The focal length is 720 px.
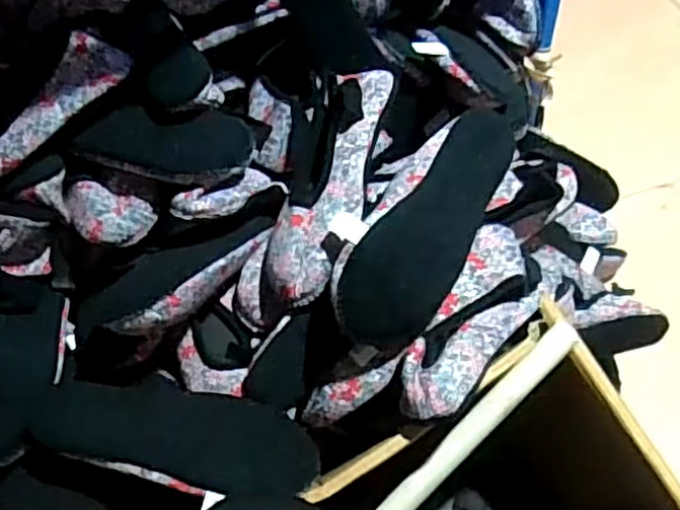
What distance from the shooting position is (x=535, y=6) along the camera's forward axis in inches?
32.54

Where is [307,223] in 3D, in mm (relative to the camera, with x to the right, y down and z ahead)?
(-30, -29, 661)

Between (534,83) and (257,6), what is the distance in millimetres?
351

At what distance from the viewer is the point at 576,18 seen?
1.372 meters

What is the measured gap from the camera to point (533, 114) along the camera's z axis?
968mm

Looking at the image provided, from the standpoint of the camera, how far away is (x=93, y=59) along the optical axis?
2.372 feet

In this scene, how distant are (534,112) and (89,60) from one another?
569 millimetres

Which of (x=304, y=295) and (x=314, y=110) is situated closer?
(x=304, y=295)

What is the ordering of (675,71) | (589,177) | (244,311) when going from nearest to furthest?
(244,311), (589,177), (675,71)

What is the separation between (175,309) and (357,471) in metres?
0.213

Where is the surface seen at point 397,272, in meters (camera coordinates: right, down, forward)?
(0.049, 0.015, 0.616)

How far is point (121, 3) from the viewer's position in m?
0.781

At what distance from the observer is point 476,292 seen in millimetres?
651

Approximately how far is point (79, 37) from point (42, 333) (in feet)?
0.996

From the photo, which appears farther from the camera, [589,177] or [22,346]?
[589,177]

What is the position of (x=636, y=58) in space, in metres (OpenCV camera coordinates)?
(0.533, -0.354, 1.313)

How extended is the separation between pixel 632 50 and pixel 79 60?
1.014 metres

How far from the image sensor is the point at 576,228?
3.033 ft

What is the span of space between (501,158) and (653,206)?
0.568 meters

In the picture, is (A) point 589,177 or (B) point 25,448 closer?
(B) point 25,448

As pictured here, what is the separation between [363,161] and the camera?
682 millimetres

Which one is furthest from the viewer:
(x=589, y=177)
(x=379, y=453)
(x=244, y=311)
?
(x=589, y=177)

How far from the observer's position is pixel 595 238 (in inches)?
36.05
